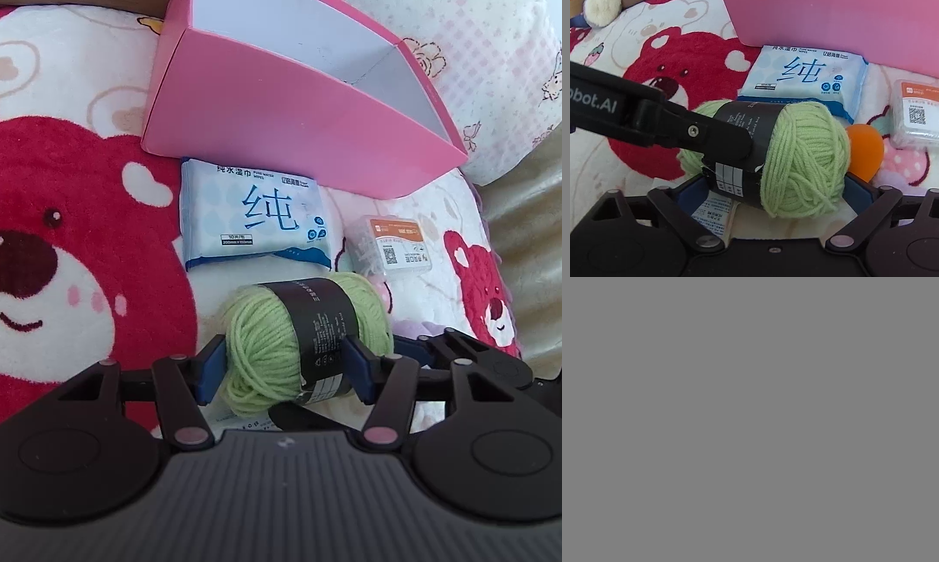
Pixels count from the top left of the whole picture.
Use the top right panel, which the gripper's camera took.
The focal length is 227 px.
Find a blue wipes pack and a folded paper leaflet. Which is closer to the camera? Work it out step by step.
Blue wipes pack: pixel (804, 75), depth: about 22.1 cm
Folded paper leaflet: pixel (716, 215), depth: about 15.9 cm
Depths: 15.9 < 22.1
Closer: folded paper leaflet
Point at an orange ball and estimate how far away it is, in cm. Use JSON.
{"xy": [867, 148], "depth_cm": 16.1}
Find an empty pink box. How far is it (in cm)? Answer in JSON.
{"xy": [852, 14], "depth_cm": 19.1}
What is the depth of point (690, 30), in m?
0.332
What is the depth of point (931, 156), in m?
0.174
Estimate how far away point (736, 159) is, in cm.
12.9
